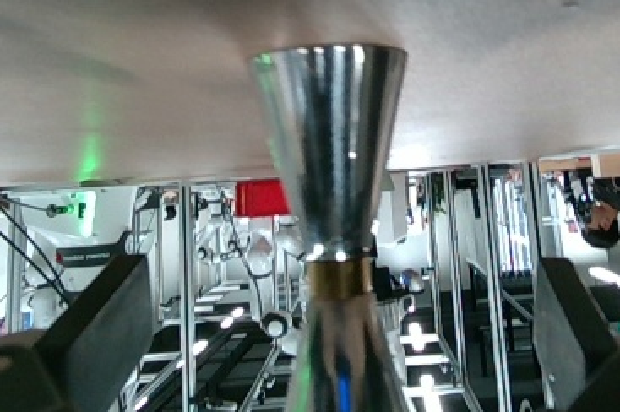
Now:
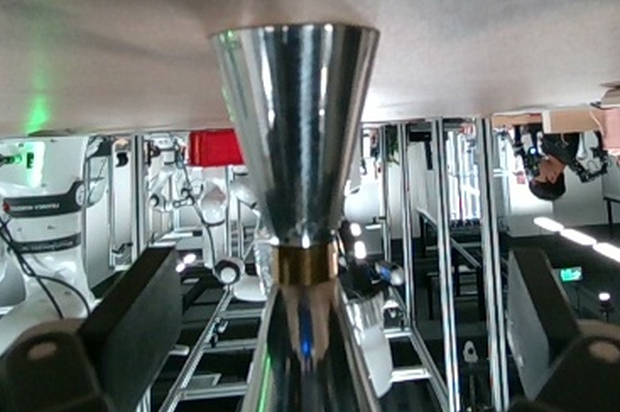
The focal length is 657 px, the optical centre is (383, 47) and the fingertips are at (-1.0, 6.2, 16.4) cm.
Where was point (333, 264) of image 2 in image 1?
[367, 280]
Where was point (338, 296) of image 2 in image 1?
[373, 313]
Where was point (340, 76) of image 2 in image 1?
[370, 94]
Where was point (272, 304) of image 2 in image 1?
[311, 324]
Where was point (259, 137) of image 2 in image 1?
[295, 157]
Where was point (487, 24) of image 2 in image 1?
[510, 43]
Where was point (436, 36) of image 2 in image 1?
[463, 58]
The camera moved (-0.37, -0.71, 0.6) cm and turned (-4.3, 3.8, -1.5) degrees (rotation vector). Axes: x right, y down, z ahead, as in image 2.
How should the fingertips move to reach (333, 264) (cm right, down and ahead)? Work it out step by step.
In image 1: (367, 280)
Lens distortion: small
Corrected for the turn = (367, 280) rotated by (4.3, -3.8, 1.5) degrees = (319, 226)
Shift in y = 226 - 264 = -38 px
Pixels from centre = 226 - 47 = 179 px
Depth = (focal length * move down - pixels from centre * move ahead) / shift = (657 * (-0.71) - 179 * 0.6) / (-38) = (-466.47 - 107.4) / (-38) = -573.87 / (-38) = 15.1 cm
Right of the camera = (x - centre x) * depth / focal length = (333 - 383) * 15.1 / 657 = -1.1 cm
Down from the camera = (y - centre y) * depth / focal length = (264 - 47) * 15.1 / 657 = 5.0 cm
From the fingertips = (right, down, depth) - fingertips = (-1.1, 5.0, 15.1) - (-1.0, 6.2, 16.4) = (-0.1, -1.2, -1.3) cm
If I closed now, would that point be between the fingertips? maybe
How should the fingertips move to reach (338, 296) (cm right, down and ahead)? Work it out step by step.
In image 1: (373, 313)
Lens distortion: small
Corrected for the turn = (373, 313) rotated by (4.3, -3.8, 1.5) degrees = (324, 257)
Shift in y = 257 - 296 = -39 px
Pixels from centre = 257 - 47 = 210 px
Depth = (focal length * move down - pixels from centre * move ahead) / shift = (657 * (-0.71) - 210 * 0.6) / (-39) = (-466.47 - 126) / (-39) = -592.47 / (-39) = 15.2 cm
Right of the camera = (x - centre x) * depth / focal length = (338 - 383) * 15.2 / 657 = -1.0 cm
Down from the camera = (y - centre y) * depth / focal length = (296 - 47) * 15.2 / 657 = 5.8 cm
From the fingertips = (right, down, depth) - fingertips = (-1.0, 5.8, 15.2) - (-1.0, 6.2, 16.4) = (0.0, -0.4, -1.2) cm
If I closed now, would that point be between the fingertips? yes
